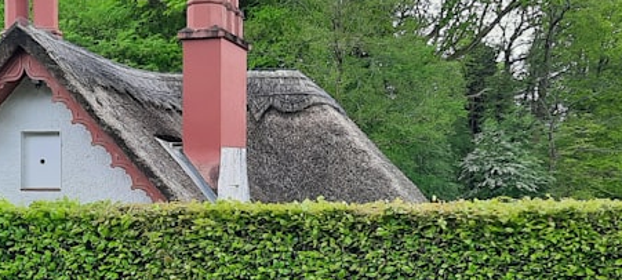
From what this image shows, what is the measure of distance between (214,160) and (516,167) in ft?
61.2

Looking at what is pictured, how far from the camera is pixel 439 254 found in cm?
802

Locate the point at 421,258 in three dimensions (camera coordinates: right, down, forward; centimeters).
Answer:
(90, 98, 801)

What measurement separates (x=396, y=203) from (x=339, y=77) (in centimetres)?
1727

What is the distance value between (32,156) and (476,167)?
2091 centimetres

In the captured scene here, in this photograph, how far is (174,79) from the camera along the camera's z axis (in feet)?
53.5

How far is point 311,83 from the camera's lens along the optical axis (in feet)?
55.3

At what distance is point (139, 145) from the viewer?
11.0 meters

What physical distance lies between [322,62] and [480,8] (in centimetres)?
1106

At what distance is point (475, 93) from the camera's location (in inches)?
1321

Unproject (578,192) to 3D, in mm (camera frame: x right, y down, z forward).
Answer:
(8372, 1681, 31515)

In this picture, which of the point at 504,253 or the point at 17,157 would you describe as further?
the point at 17,157

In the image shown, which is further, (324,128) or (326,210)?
(324,128)

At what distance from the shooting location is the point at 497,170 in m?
30.1

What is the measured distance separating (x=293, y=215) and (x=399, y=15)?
816 inches

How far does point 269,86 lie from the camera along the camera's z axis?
53.1ft

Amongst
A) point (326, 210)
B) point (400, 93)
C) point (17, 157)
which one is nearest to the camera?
point (326, 210)

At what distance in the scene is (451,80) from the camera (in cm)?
2725

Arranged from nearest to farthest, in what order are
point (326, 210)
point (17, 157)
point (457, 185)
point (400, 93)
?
point (326, 210) → point (17, 157) → point (400, 93) → point (457, 185)

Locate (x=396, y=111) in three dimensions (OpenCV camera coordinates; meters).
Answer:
(2.25, -0.77, 26.12)

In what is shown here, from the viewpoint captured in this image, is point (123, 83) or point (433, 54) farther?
point (433, 54)

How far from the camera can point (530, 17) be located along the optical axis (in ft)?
112

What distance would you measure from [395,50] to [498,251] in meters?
17.8
